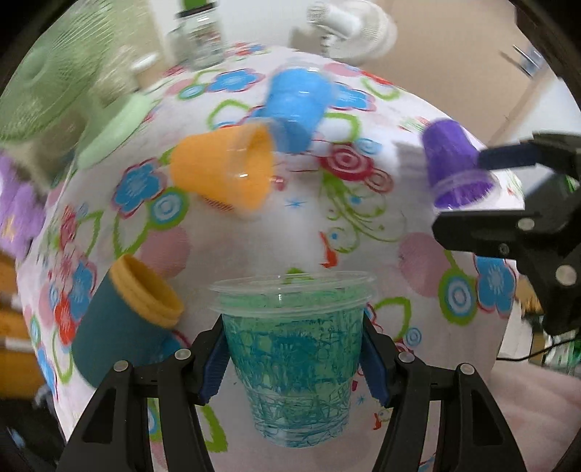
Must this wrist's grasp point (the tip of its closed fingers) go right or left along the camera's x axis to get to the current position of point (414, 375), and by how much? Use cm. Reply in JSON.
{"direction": "right", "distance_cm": 4.2}

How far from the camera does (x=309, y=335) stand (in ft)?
0.231

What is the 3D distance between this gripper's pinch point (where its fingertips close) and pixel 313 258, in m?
0.058

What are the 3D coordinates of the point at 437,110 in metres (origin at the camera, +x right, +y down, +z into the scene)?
(0.240, -0.236, 0.253)

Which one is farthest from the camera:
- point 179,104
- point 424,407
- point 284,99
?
point 179,104

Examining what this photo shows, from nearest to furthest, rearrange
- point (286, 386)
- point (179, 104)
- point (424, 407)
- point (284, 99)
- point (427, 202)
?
1. point (424, 407)
2. point (286, 386)
3. point (284, 99)
4. point (427, 202)
5. point (179, 104)

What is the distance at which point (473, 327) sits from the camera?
15.3 cm

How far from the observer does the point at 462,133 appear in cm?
14.7

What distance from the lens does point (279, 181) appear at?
199 millimetres

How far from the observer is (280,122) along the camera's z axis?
16.3 cm

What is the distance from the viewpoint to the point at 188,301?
6.50 inches

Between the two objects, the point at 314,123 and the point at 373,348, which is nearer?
the point at 373,348

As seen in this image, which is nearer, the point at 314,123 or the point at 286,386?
the point at 286,386

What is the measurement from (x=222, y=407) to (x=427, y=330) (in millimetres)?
179

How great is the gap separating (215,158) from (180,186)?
61 mm

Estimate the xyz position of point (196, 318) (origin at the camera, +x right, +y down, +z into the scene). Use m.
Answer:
(-0.077, 0.052, 0.161)

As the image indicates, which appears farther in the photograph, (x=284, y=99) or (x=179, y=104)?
(x=179, y=104)

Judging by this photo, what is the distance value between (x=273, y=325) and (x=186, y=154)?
0.488 ft

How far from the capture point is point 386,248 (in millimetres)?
179

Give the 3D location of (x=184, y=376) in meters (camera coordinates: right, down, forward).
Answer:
(-0.039, 0.044, 0.064)

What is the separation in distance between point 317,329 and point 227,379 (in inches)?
4.69

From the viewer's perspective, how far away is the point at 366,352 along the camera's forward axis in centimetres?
8.4

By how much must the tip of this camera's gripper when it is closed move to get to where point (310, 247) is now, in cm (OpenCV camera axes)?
(1.5, -4.0, 4.9)

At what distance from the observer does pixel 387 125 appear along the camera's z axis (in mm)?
228

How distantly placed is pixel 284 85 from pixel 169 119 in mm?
186

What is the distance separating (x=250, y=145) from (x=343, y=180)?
0.300ft

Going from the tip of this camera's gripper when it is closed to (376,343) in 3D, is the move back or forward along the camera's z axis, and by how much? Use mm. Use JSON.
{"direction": "back", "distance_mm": 49}
